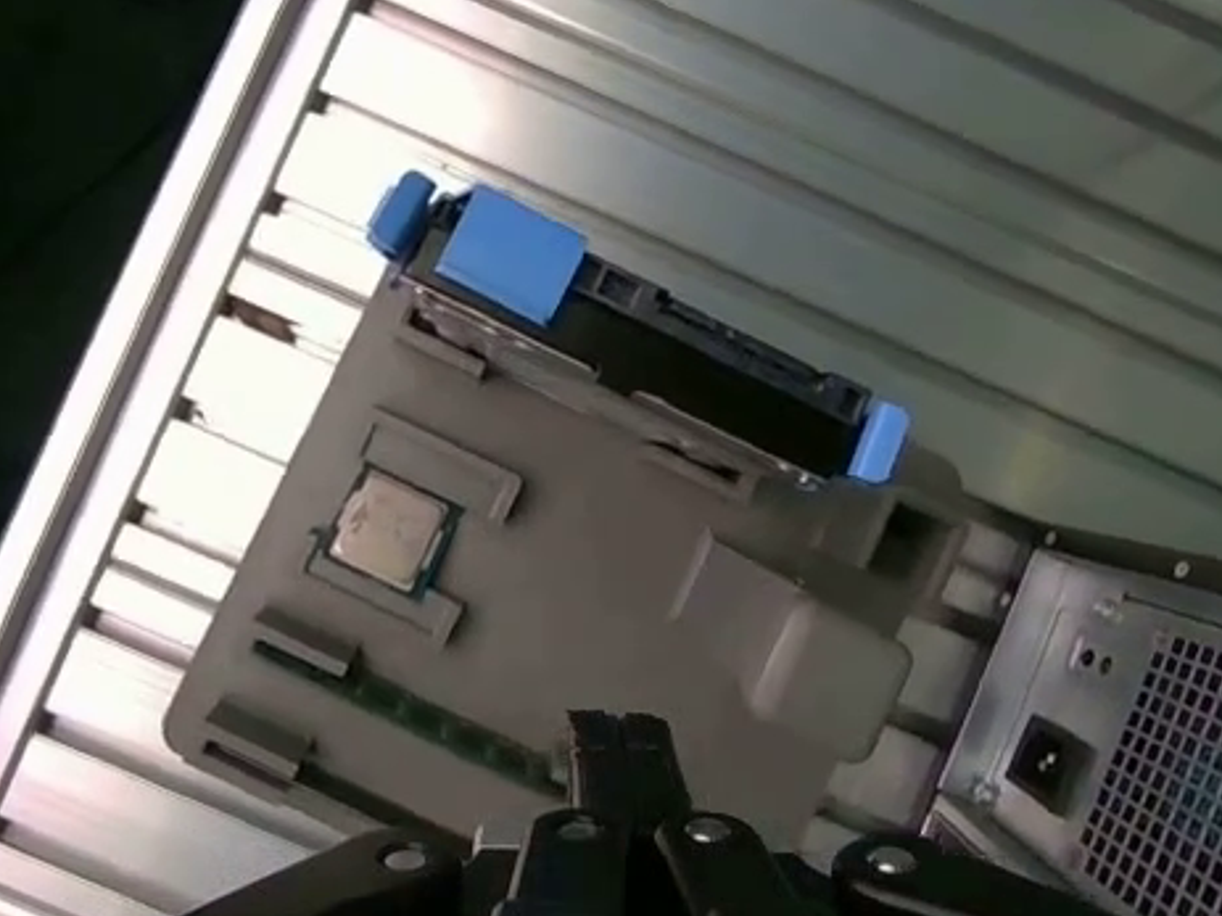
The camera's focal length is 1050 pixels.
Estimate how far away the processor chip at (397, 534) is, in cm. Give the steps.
True size: about 3.4 cm
Opposite edges: (343, 510), (434, 551)
Apparent size = sqrt((434 - 343)^2 + (551 - 510)^2) = 100 px
Distance from the camera = focal length * true size / apparent size = 1050 * 3.4 / 100 = 35.7 cm
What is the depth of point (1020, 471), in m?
0.378
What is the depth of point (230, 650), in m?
0.358
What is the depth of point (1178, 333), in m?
0.383
